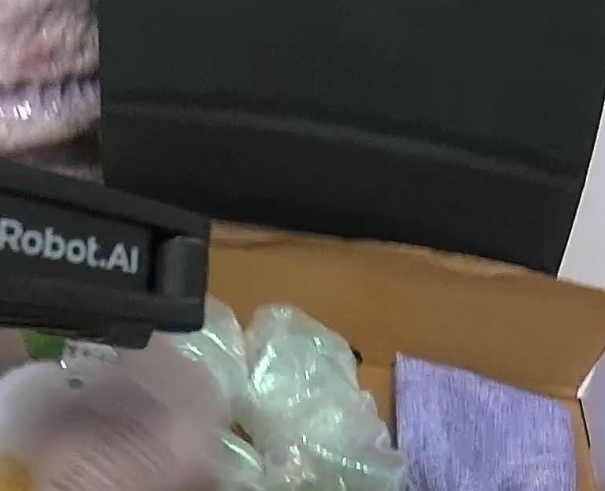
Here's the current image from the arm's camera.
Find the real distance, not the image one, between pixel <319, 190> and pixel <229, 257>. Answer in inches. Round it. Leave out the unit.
2
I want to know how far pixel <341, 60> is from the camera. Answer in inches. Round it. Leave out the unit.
10
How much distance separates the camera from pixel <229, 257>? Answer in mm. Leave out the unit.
295
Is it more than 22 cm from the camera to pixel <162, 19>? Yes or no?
yes
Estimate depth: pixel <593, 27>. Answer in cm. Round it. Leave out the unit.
22
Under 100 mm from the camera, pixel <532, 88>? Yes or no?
no
